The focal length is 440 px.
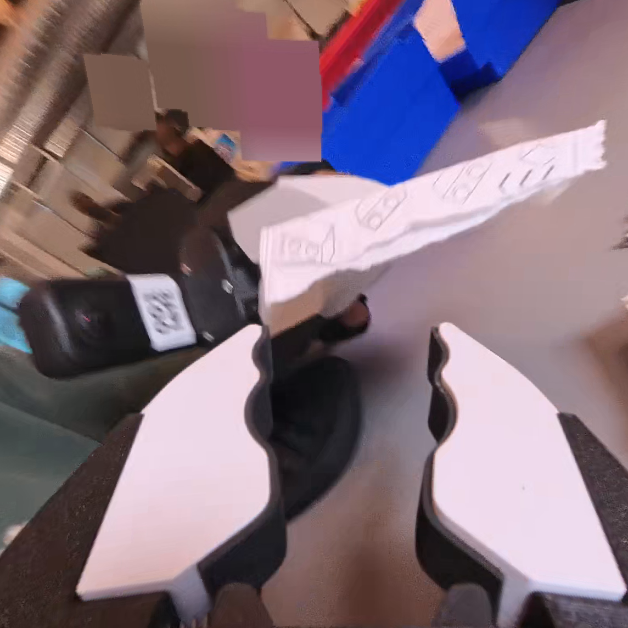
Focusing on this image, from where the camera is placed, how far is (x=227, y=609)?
0.055 m

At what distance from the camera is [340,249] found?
0.445ft

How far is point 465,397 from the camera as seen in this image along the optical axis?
3.64 inches

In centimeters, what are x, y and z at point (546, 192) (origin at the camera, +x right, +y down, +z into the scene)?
(15.2, -7.7, 28.1)

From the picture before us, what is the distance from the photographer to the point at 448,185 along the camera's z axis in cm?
12.1

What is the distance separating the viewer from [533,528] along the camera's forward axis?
63 millimetres

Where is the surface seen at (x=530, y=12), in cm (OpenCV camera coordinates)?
(22.1, -29.9, 45.7)

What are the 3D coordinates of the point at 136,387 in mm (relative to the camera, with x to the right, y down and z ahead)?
(-155, 69, 407)

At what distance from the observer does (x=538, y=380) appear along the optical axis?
0.193 meters

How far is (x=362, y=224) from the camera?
13.3 centimetres

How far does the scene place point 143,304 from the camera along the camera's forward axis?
0.791 ft

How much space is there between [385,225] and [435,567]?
0.294 ft

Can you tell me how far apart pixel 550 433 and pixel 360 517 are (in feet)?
0.574

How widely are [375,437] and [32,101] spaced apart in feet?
21.029

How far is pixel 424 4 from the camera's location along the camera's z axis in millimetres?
613
